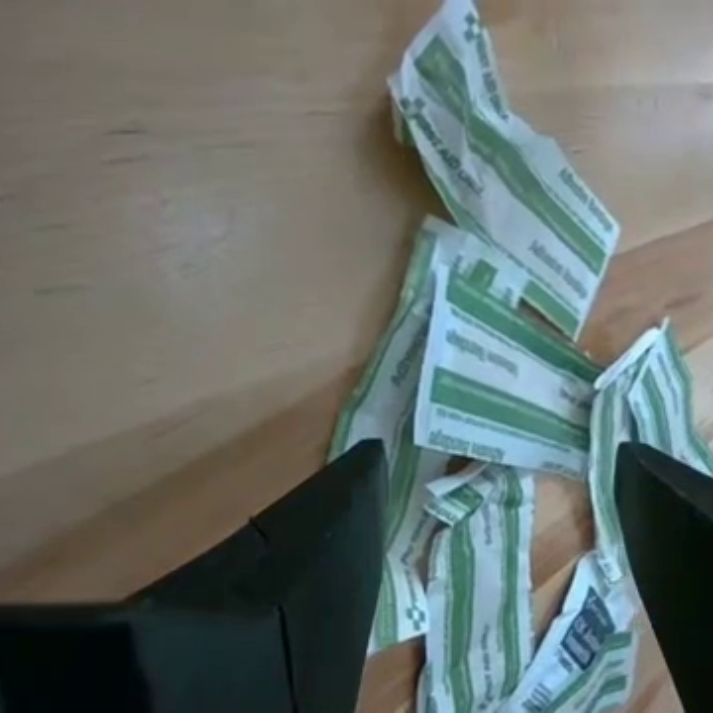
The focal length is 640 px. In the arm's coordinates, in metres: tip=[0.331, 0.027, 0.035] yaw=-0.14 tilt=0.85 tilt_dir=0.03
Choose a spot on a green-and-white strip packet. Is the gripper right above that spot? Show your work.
Green-and-white strip packet: at (517, 199)
Where the gripper would land: (402, 439)
Error right in the picture ≈ 0.037 m
Error up in the picture ≈ 0.047 m
Picture right, in the arm's axes = (cos(yaw), sin(yaw)) = (cos(-0.14), sin(-0.14)) = (0.990, -0.140)
Picture up, in the arm's axes = (-sin(yaw), cos(yaw)) = (0.140, 0.990)
Move = error right * picture right + error up * picture up = 0.037 * (0.990, -0.140) + 0.047 * (0.140, 0.990) = (0.043, 0.041) m
Target = tip + move = (0.331, 0.027) + (0.043, 0.041) = (0.374, 0.068) m
Length of the move = sqrt(0.043^2 + 0.041^2) = 0.059 m
Lined up (within 0.02 m)? 0.059 >= 0.02, so no
